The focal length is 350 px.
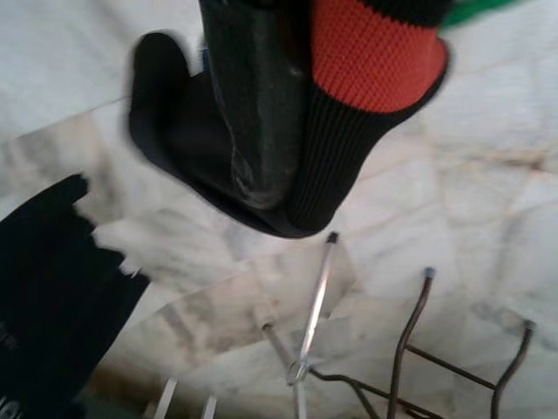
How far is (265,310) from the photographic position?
1.136 meters

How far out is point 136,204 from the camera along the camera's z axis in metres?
0.965

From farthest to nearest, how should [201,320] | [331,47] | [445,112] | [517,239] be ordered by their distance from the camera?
[201,320] > [517,239] > [445,112] > [331,47]

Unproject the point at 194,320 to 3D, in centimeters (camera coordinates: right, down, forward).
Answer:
(-29.4, 37.6, 120.1)

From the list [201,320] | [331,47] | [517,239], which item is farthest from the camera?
[201,320]

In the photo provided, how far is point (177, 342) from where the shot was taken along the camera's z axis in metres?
1.276

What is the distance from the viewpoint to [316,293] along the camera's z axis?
2.911ft

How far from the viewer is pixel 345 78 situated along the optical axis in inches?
2.44

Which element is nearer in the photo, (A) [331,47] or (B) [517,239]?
(A) [331,47]

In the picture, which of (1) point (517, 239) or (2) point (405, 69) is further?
(1) point (517, 239)

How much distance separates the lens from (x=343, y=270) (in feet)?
3.337

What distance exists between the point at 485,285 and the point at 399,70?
3.756ft

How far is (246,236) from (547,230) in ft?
2.712

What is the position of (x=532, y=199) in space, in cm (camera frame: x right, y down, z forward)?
(66.4, -3.5, 88.9)

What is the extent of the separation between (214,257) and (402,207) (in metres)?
0.558

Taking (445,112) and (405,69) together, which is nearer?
(405,69)

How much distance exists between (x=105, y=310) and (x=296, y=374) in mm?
468

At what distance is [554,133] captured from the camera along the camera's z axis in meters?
0.822

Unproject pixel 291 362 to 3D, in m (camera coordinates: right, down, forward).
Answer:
(0.034, 0.394, 0.904)

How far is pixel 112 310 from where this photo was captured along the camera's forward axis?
78.6cm

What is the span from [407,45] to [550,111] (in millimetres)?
982

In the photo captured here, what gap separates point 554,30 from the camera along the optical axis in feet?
2.267

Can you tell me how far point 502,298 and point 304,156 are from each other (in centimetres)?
120.3
